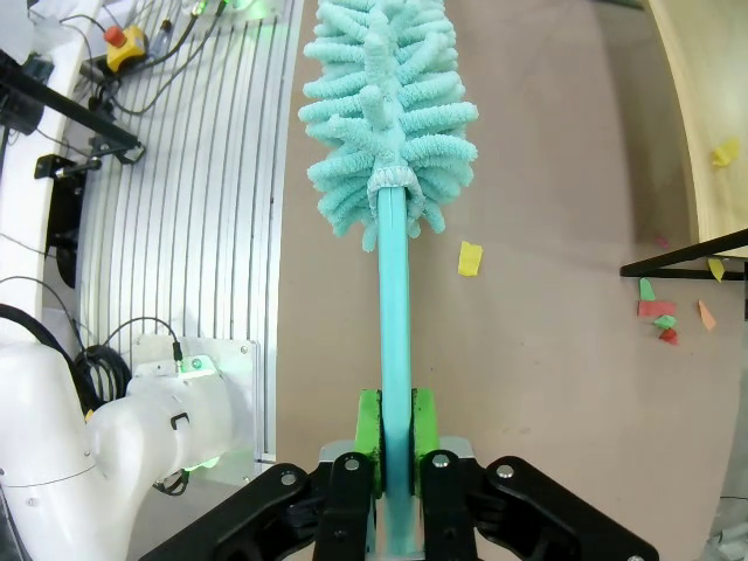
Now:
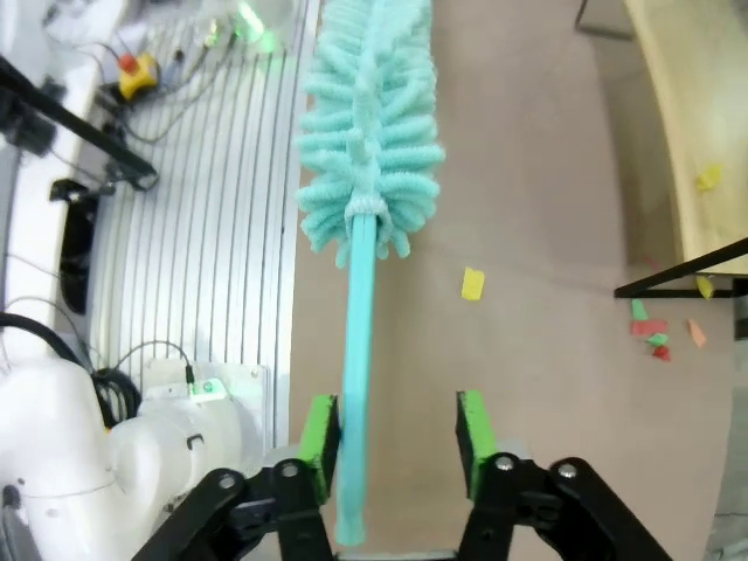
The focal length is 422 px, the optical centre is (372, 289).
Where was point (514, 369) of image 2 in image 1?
[513, 350]
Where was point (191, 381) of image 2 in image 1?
[179, 358]
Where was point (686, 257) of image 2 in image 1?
[700, 238]
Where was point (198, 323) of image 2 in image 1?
[186, 298]
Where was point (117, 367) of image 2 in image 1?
[107, 344]
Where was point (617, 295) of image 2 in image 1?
[624, 273]
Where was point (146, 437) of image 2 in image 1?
[130, 419]
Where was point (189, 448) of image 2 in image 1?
[174, 428]
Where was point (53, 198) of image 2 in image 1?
[38, 175]
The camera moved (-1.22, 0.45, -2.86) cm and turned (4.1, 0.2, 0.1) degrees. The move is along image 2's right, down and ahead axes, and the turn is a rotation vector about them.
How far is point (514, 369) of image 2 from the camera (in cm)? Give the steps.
In image 1: (513, 350)
Lens distortion: too large to triangulate
Depth by eye ≈ 46.3 cm
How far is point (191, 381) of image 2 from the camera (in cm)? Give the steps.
In image 1: (179, 358)
Lens distortion: too large to triangulate
Depth by eye ≈ 60.9 cm
